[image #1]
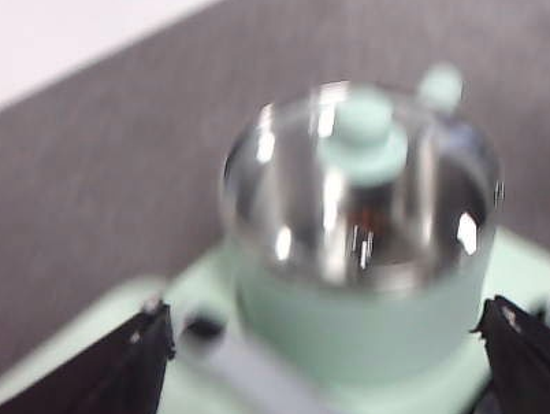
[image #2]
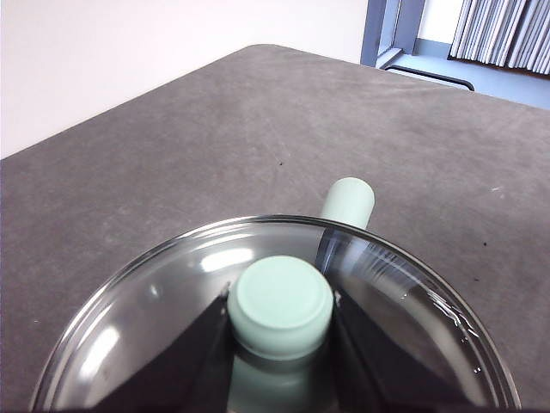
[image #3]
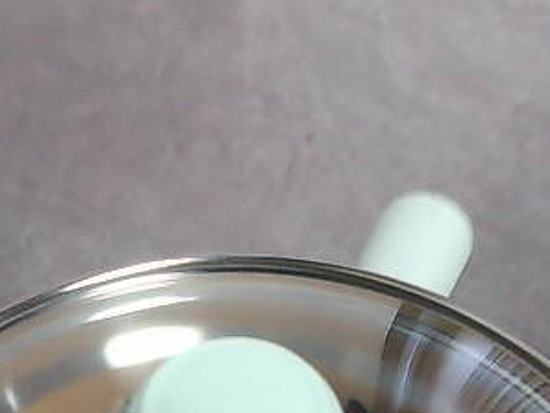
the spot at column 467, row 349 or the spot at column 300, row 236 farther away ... spot at column 300, row 236
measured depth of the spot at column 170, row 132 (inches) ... 19.8
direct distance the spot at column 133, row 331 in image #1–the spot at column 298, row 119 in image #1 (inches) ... 11.2
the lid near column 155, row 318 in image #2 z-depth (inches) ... 6.0
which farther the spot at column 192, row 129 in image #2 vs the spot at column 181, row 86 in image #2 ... spot at column 181, row 86 in image #2
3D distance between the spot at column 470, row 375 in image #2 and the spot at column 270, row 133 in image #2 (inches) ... 18.0
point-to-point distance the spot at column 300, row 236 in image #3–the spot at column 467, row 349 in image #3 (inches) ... 10.9
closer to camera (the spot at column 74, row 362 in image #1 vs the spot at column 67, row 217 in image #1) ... spot at column 74, row 362 in image #1
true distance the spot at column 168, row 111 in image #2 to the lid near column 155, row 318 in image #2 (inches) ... 19.7
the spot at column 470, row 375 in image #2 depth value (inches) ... 5.3
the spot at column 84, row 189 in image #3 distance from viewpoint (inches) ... 18.0
